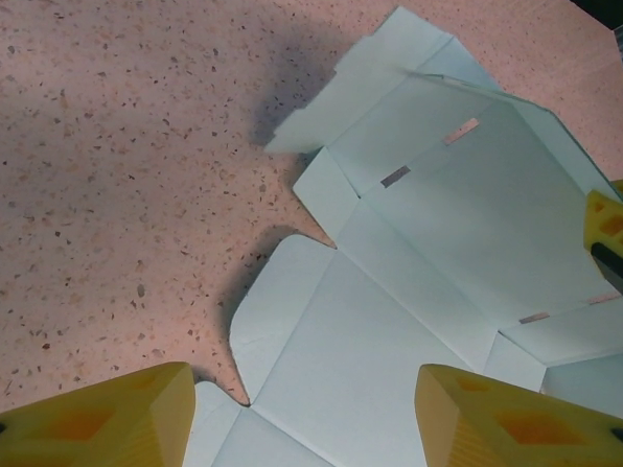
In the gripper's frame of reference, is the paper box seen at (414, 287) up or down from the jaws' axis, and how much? Down 8.3 cm.
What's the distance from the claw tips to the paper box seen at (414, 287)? 19.5 cm.
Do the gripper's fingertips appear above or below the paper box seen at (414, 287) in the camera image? Below.
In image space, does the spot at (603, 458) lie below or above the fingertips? Below.
